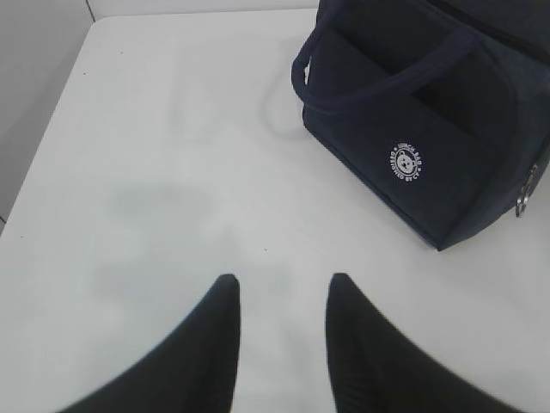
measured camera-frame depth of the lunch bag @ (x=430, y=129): 13.1 inches
